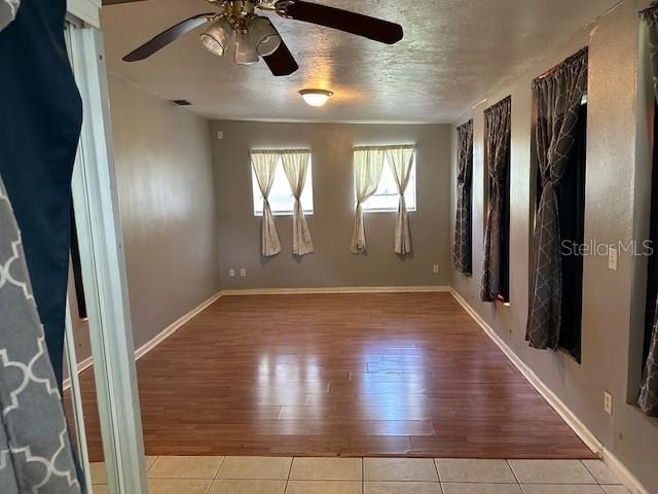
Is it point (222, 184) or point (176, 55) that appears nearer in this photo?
point (176, 55)

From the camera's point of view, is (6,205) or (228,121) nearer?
(6,205)

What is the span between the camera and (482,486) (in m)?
2.04

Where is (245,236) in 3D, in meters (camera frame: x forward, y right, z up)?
(6.22, -1.25, 0.16)

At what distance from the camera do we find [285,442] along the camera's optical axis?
8.04 ft

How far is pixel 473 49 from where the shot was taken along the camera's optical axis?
286 centimetres

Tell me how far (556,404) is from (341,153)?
14.0 ft

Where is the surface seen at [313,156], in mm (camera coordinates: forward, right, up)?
(6047, -231, 1307)

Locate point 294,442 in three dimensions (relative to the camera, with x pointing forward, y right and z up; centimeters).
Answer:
(245, -20, -115)

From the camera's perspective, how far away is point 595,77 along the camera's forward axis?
7.42ft

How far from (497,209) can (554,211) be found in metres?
1.14

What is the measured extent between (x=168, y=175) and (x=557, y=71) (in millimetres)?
3748

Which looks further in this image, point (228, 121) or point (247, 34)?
point (228, 121)

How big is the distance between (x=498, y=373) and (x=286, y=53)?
2810 millimetres

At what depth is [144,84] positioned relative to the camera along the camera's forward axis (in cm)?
383

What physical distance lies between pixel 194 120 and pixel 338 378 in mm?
3834

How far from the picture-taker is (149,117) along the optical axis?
13.6 feet

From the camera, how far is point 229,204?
20.2ft

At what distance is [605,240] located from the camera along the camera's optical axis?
2207 mm

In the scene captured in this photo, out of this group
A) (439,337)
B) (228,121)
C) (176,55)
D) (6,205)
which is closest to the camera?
(6,205)

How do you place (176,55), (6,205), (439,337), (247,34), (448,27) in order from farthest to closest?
(439,337)
(176,55)
(448,27)
(247,34)
(6,205)

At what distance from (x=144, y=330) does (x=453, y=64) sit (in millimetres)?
3580

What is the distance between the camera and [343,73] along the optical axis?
3.43 metres
